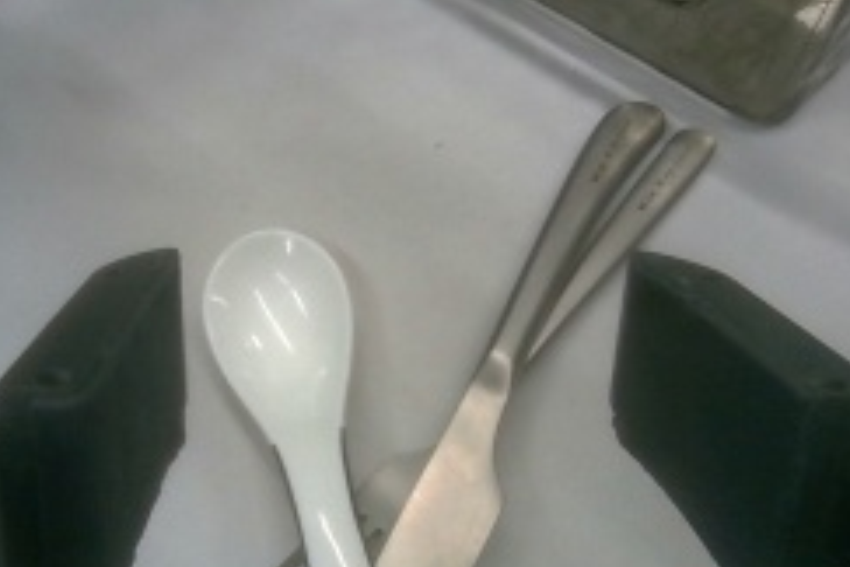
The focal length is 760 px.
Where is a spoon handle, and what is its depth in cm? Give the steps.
Location: (313, 467)
Edge pixels: (309, 560), (363, 545)
Apparent size = √((363 - 309)² + (560 - 545)²) = 56 px
Real size ≈ 1.3 cm
Distance from the camera = focal length · real size / apparent size = 760 · 1.3 / 56 = 17.6 cm
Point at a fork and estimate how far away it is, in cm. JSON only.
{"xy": [379, 495], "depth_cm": 19.7}
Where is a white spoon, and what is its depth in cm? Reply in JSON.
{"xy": [278, 309], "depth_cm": 22.2}
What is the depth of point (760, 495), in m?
0.074
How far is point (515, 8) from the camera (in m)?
0.281
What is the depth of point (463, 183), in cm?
24.7
